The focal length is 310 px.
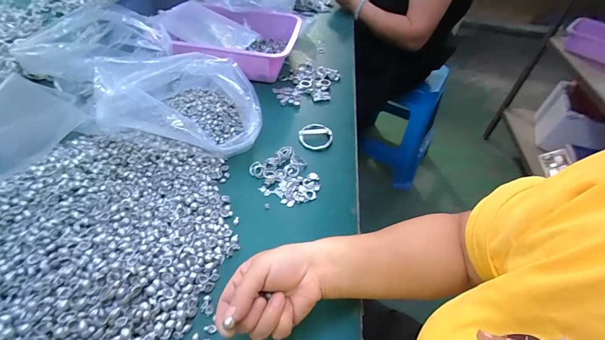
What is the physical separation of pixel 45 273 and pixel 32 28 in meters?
0.705

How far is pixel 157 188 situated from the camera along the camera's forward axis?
1.474ft

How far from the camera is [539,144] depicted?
1.252m

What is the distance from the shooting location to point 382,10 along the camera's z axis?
32.43 inches

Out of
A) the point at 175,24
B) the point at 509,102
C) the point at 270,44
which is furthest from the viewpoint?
the point at 509,102

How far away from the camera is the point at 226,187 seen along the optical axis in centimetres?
46.7

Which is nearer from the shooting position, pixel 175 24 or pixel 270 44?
pixel 175 24

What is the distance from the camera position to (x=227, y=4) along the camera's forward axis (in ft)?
2.355

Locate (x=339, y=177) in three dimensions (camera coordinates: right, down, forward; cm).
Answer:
(5.9, 1.2, 49.7)

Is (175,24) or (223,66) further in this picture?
(175,24)

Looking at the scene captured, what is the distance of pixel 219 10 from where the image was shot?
2.384 feet

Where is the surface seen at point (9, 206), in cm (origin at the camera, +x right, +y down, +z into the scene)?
(-35.5, 4.4, 37.7)

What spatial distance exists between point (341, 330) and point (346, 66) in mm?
552

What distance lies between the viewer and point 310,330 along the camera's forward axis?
0.339m

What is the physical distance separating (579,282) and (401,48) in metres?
0.867

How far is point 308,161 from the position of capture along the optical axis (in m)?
0.516

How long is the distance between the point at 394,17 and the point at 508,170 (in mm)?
1090

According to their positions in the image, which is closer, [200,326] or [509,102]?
[200,326]

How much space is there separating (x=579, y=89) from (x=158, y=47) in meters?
1.444

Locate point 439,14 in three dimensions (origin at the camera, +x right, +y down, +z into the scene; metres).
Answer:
(0.375, -0.425, 0.850)

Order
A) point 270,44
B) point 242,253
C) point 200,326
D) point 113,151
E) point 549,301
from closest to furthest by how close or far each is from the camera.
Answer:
point 549,301
point 200,326
point 242,253
point 113,151
point 270,44

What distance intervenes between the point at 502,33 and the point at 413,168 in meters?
1.150

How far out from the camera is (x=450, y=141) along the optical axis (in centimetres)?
155.4
